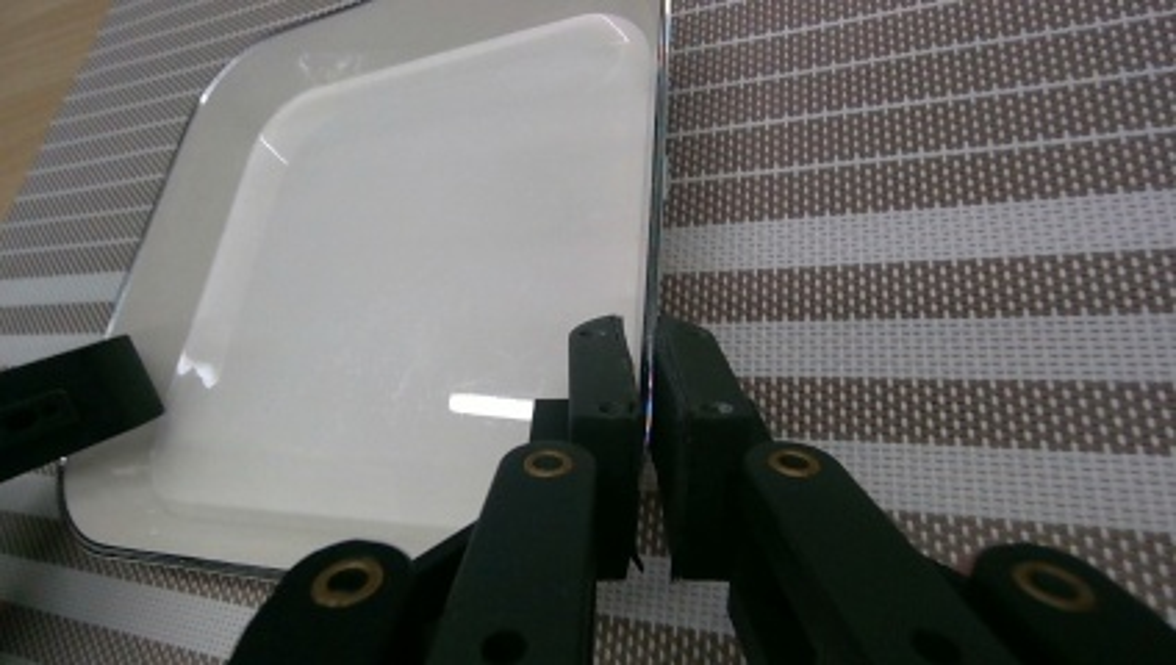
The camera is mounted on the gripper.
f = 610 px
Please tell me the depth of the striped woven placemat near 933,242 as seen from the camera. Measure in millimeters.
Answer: The striped woven placemat near 933,242 sits about 111 millimeters away.
